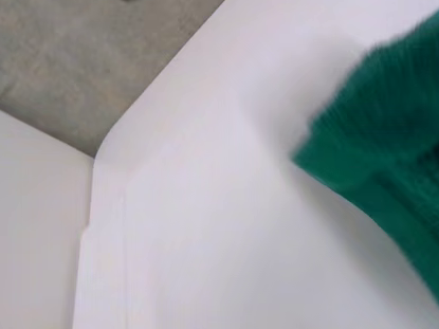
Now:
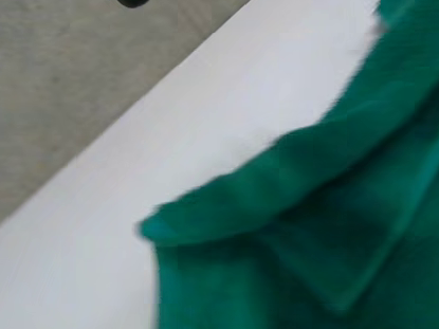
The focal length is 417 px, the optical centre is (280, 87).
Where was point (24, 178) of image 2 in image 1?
[182, 19]
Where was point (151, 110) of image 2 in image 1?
out of view
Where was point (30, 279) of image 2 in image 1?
[207, 103]
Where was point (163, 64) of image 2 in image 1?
out of view
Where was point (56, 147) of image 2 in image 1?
out of view
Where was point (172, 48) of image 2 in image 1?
out of view
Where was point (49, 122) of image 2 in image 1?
out of view
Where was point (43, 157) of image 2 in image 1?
out of view
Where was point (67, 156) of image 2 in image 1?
out of view
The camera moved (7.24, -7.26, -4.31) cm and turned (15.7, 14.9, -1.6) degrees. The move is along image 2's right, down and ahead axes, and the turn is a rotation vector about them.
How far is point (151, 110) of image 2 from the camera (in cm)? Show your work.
Same point in image 1: out of view, so can't triangulate
Depth ≈ 58.2 cm
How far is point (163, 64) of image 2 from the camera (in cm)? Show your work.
Same point in image 1: out of view, so can't triangulate
Depth ≈ 63.8 cm
